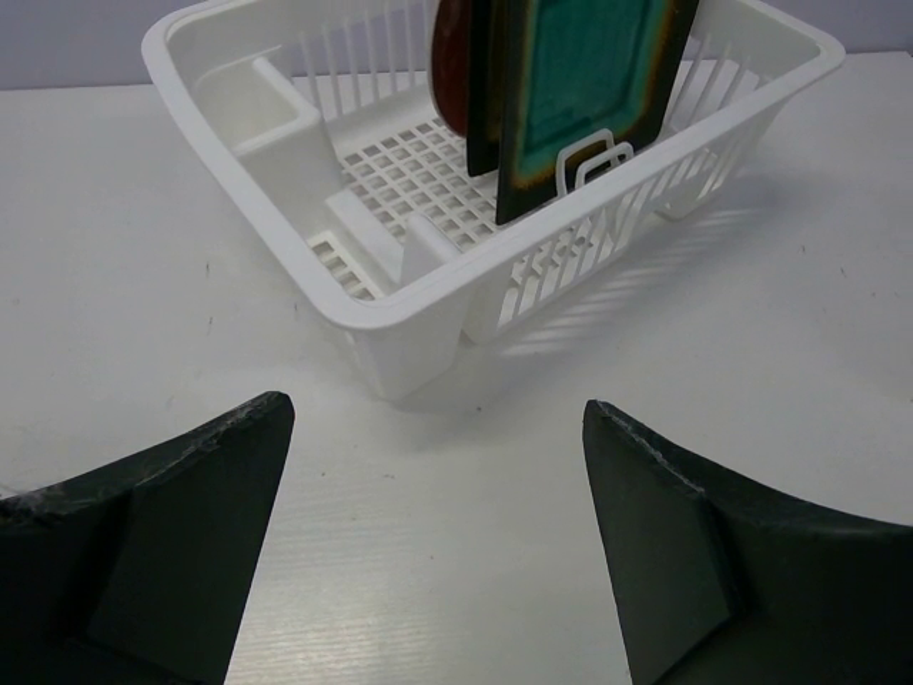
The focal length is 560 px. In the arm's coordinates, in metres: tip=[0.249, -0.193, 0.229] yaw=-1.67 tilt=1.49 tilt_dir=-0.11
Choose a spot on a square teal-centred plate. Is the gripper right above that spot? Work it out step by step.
Square teal-centred plate: pixel (591, 63)
Spot straight below the gripper: (417, 586)
Offset right in the image ≈ 0.115 m
Offset up in the image ≈ 0.350 m
Image right, in the arm's axes = (cos(yaw), sin(yaw)) = (cos(-1.67), sin(-1.67)) = (-0.099, -0.995)
Image up, in the arm's axes = (-sin(yaw), cos(yaw)) = (0.995, -0.099)
Move = offset right × image right + offset up × image up = 0.115 × (-0.099, -0.995) + 0.350 × (0.995, -0.099) = (0.337, -0.149) m
Target = tip + move = (0.249, -0.193) + (0.337, -0.149) = (0.586, -0.342) m
Distance to move = √(0.337² + (-0.149)²) = 0.368 m
Lined up (within 0.02 m)? 0.368 ≥ 0.02, so no
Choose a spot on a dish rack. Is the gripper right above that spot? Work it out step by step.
Dish rack: pixel (360, 229)
Spot straight below the gripper: (417, 586)
Offset right in the image ≈ -0.056 m
Offset up in the image ≈ 0.246 m
Image right, in the arm's axes = (cos(yaw), sin(yaw)) = (cos(-1.67), sin(-1.67)) = (-0.099, -0.995)
Image up, in the arm's axes = (-sin(yaw), cos(yaw)) = (0.995, -0.099)
Move = offset right × image right + offset up × image up = -0.056 × (-0.099, -0.995) + 0.246 × (0.995, -0.099) = (0.250, 0.031) m
Target = tip + move = (0.249, -0.193) + (0.250, 0.031) = (0.499, -0.162) m
Distance to move = √(0.250² + 0.031²) = 0.252 m
Lined up (within 0.02 m)? 0.252 ≥ 0.02, so no
